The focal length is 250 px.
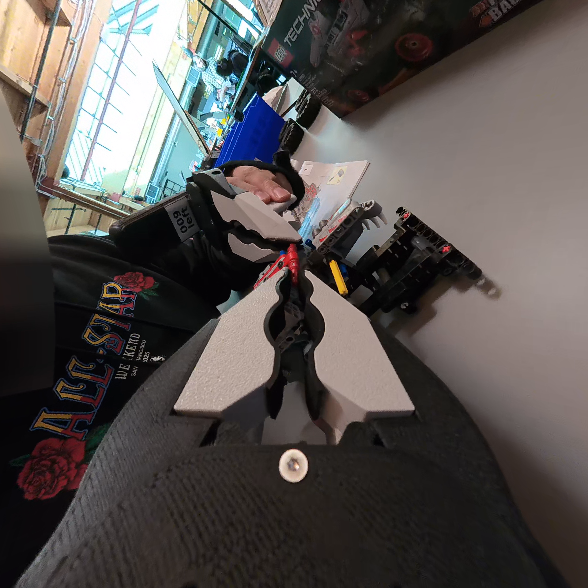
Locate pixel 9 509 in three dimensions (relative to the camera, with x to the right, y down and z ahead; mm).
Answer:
(-210, 159, 182)

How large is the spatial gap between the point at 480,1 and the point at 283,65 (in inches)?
9.04

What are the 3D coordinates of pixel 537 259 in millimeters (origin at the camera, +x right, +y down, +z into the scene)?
(123, -18, 124)

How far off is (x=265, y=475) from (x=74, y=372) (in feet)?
0.934

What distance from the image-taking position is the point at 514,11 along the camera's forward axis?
177mm

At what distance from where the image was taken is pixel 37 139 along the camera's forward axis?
12.807ft

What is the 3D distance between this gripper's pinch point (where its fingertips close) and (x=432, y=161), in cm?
15.5

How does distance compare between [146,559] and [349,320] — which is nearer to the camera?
[146,559]

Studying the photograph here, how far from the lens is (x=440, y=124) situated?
20.8 centimetres

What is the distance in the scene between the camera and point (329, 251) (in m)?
0.174

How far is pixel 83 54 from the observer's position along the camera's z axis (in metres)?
3.971

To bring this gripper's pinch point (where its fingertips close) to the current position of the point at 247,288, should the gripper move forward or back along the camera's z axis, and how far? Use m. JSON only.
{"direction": "forward", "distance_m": 0.348}

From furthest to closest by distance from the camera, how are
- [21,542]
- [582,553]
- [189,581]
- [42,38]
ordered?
[42,38]
[21,542]
[582,553]
[189,581]

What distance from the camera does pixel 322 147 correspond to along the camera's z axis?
0.412 meters

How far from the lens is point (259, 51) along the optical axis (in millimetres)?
2905

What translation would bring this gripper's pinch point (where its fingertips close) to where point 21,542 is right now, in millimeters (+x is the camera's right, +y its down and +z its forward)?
(-194, 192, 23)

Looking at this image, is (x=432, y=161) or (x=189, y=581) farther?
(x=432, y=161)

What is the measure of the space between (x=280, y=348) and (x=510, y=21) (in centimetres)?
29.6

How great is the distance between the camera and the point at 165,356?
0.955 ft

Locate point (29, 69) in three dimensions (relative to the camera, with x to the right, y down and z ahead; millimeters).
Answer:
(-3937, -3345, 3673)

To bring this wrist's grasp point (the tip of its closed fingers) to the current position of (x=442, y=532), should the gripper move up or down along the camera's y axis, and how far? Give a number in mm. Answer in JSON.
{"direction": "down", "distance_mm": 55}

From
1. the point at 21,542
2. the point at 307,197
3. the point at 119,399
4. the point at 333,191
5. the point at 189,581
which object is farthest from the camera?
the point at 307,197

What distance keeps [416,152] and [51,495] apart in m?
0.415

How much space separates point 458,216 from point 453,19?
17.0 cm

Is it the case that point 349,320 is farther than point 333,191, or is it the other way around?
point 333,191

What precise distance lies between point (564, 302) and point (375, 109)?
0.994ft

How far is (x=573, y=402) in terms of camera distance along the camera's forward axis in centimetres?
10.0
